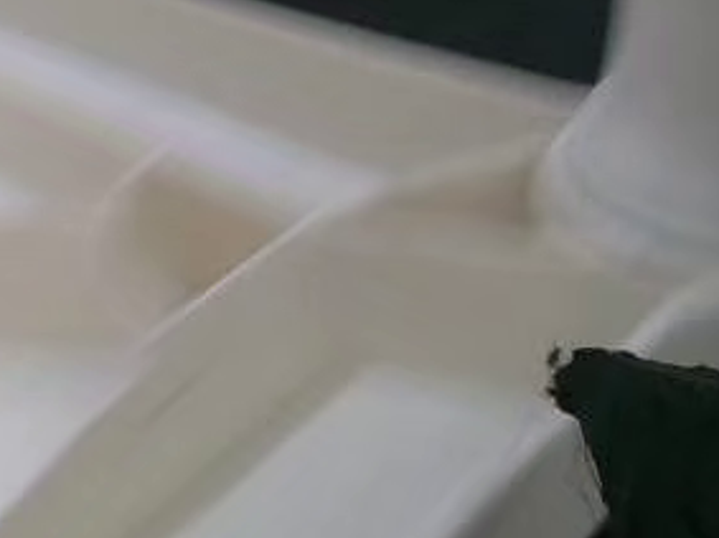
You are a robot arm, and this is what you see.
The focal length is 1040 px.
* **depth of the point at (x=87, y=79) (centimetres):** 24.5
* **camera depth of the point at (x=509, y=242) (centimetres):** 17.7
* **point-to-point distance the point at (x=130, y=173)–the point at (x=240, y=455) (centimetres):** 7.0
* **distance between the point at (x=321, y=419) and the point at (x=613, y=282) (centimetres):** 5.3
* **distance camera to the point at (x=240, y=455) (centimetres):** 17.5
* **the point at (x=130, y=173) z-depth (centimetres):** 21.3
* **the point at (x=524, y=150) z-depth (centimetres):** 18.9
